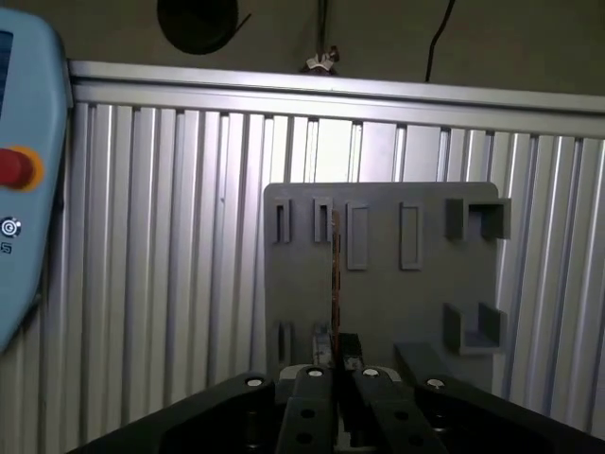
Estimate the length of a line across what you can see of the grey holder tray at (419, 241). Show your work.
Physical size ≈ 20.5 cm
Opposite edges: (266, 277), (494, 286)
Size in pixels = √((494 − 266)² + (286 − 277)²) = 228 px
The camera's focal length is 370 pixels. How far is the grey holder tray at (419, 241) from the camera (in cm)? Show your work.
Distance from the camera = focal length × physical size / size in pixels = 370 × 20.5 / 228 = 33.3 cm
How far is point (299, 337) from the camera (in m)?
0.34
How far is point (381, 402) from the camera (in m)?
0.10
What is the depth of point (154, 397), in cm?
34.8
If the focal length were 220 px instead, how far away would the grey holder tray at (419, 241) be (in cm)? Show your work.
Distance from the camera = focal length × physical size / size in pixels = 220 × 20.5 / 228 = 19.8 cm
